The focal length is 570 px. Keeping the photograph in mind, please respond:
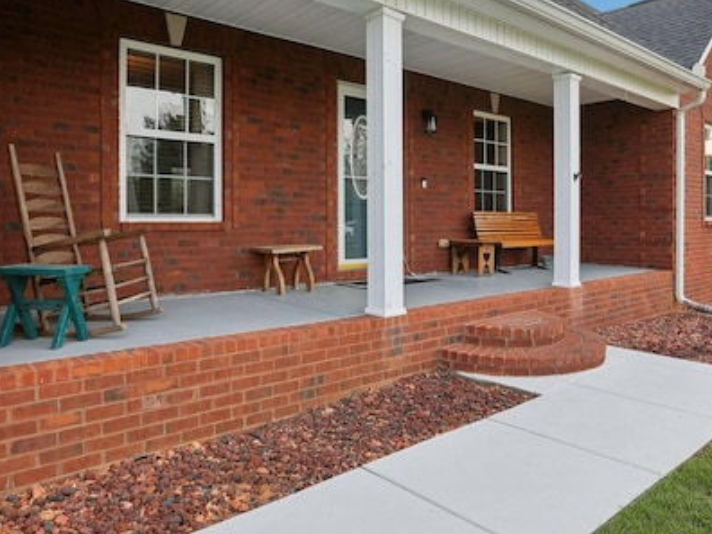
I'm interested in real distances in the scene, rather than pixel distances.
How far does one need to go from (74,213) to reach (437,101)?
448 cm

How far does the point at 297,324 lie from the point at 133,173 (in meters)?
2.20

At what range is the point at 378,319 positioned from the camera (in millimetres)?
4115

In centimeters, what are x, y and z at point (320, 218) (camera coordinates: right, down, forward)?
(-37, -53, 614)

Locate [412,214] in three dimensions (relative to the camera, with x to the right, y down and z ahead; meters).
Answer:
(0.70, -0.65, 6.96)

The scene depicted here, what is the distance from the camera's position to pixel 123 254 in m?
5.00

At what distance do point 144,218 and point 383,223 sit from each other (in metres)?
2.18

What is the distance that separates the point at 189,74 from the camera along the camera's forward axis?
5.12 m

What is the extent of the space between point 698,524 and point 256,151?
178 inches

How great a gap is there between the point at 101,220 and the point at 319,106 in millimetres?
2474

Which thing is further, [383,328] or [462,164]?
[462,164]

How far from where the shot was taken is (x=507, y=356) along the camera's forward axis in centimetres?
439

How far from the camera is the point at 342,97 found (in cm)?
622

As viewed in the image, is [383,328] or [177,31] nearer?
[383,328]

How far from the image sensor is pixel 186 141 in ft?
16.9

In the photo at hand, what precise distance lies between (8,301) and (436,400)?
327cm

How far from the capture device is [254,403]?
11.5 feet

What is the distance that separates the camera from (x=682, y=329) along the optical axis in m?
6.43

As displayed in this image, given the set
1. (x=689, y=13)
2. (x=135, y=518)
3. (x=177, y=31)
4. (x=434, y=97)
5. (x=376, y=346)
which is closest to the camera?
(x=135, y=518)

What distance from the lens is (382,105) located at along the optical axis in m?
4.05

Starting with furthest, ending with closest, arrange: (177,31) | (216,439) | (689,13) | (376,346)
(689,13) > (177,31) > (376,346) > (216,439)

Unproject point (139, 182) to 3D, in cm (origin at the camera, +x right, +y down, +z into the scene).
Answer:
(-185, -73, 494)
